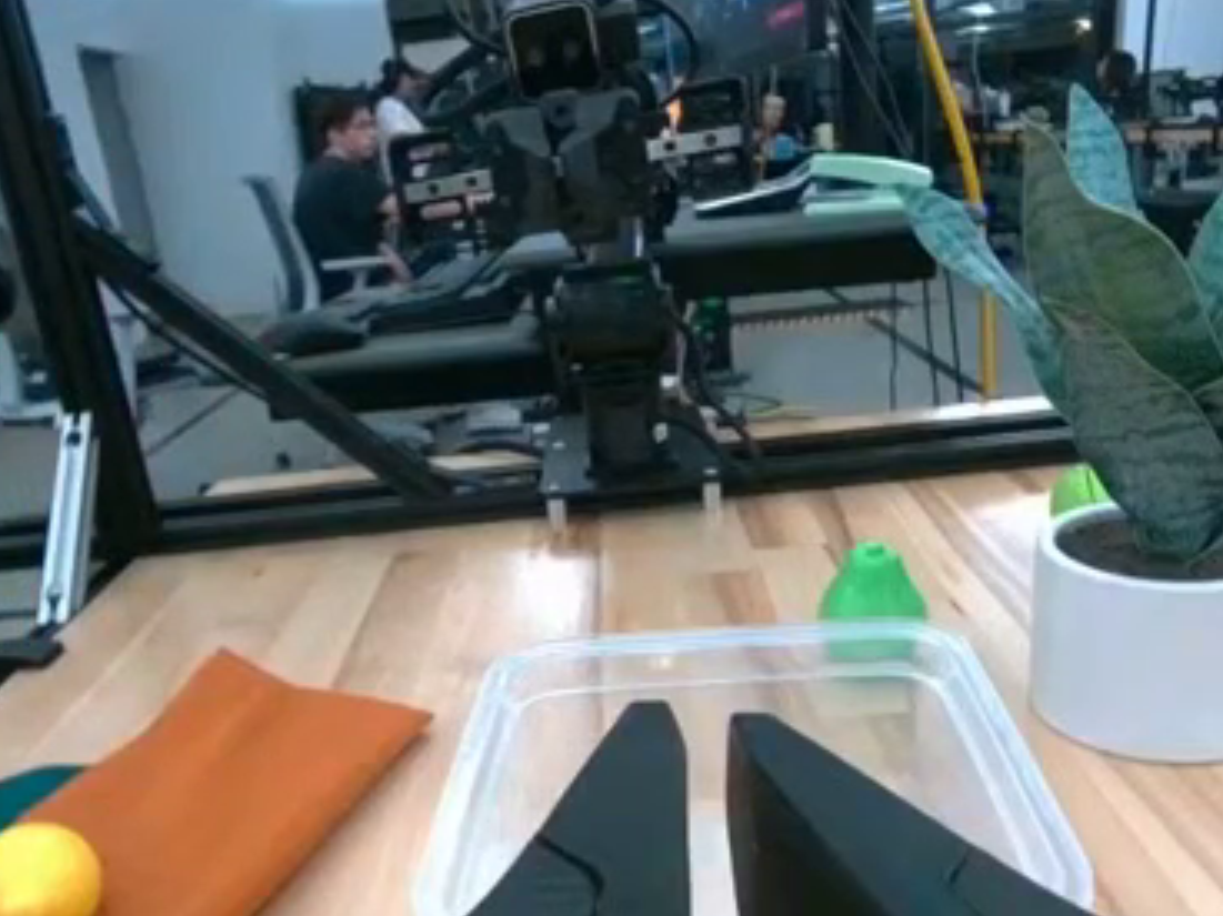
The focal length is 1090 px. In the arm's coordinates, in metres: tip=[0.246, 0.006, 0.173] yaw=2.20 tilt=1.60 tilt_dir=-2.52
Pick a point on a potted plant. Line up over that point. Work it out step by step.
Potted plant: pixel (1184, 348)
Going straight down, the gripper lands: below the image
Offset right in the image ≈ 0.189 m
Offset up in the image ≈ 0.265 m
Image right, in the arm's axes = (cos(yaw), sin(yaw)) = (cos(2.20), sin(2.20)) = (-0.589, 0.808)
Image up, in the arm's axes = (-sin(yaw), cos(yaw)) = (-0.808, -0.589)
Move = offset right · image right + offset up · image up = 0.189 · (-0.589, 0.808) + 0.265 · (-0.808, -0.589) = (-0.325, -0.003) m
Goal = tip + move = (0.246, 0.006) + (-0.325, -0.003) = (-0.079, 0.003) m
Distance to move = √((-0.325)² + (-0.003)²) = 0.325 m
Lined up before moving (within 0.02 m)? 0.325 ≥ 0.02, so no
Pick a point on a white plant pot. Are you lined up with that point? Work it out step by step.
White plant pot: pixel (1164, 657)
Going straight down, the gripper lands: below the image
Offset right in the image ≈ 0.191 m
Offset up in the image ≈ 0.266 m
Image right, in the arm's axes = (cos(yaw), sin(yaw)) = (cos(2.20), sin(2.20)) = (-0.589, 0.808)
Image up, in the arm's axes = (-sin(yaw), cos(yaw)) = (-0.808, -0.589)
Move = offset right · image right + offset up · image up = 0.191 · (-0.589, 0.808) + 0.266 · (-0.808, -0.589) = (-0.327, -0.002) m
Goal = tip + move = (0.246, 0.006) + (-0.327, -0.002) = (-0.081, 0.004) m
Distance to move = √((-0.327)² + (-0.002)²) = 0.327 m
Lined up (within 0.02 m)? 0.327 ≥ 0.02, so no
